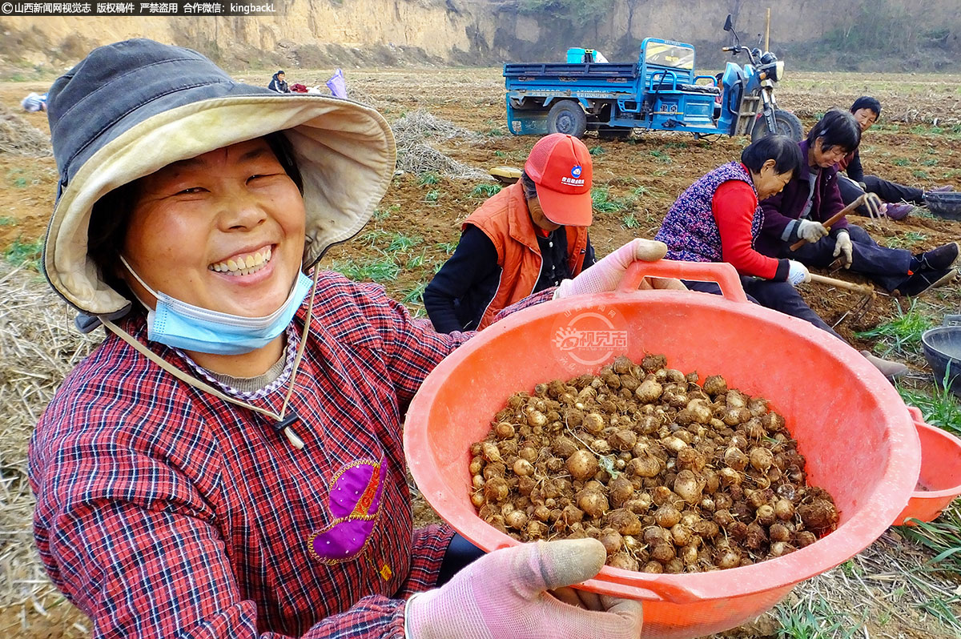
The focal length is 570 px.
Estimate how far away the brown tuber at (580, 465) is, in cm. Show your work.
Edge pixels: (573, 453), (592, 477)
Physical span ≈ 7.2 cm
Apparent span = sqrt((592 - 573)^2 + (477 - 453)^2) = 31 px
Depth = focal length * physical span / apparent span = 570 * 7.2 / 31 = 132.4 cm
